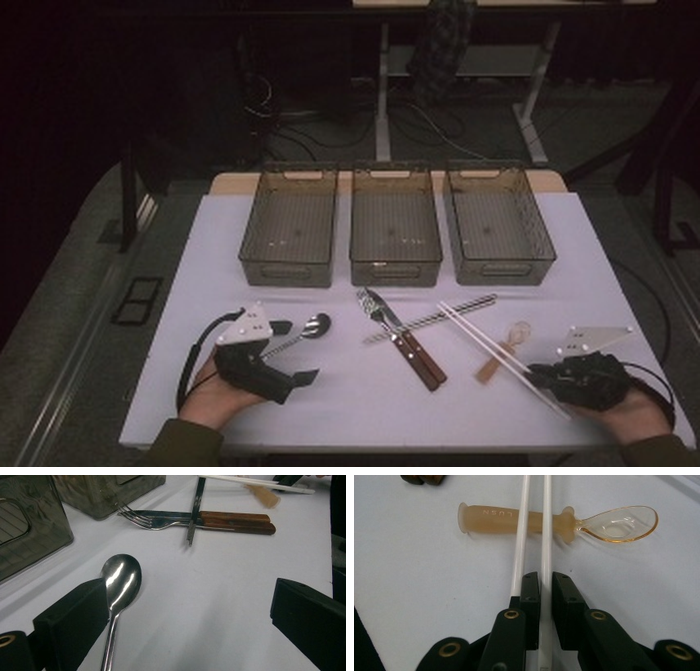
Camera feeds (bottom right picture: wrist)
Point [674, 623] — depth in cm? A rough figure will do. Answer: 10 cm
Hey, which is nearer the camera, the white chopsticks near [546, 527] or point [429, 528]? Answer: The white chopsticks near [546, 527]
What's the depth to point [689, 527] in cm? A rough figure will do. Answer: 13 cm
